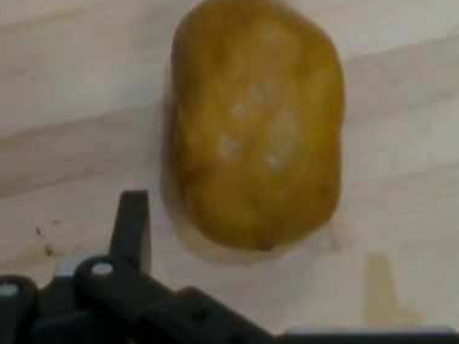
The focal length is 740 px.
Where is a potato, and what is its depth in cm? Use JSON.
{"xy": [255, 119], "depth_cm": 23.4}
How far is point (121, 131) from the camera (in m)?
0.290
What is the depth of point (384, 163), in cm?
27.9
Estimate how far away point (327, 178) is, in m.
0.237
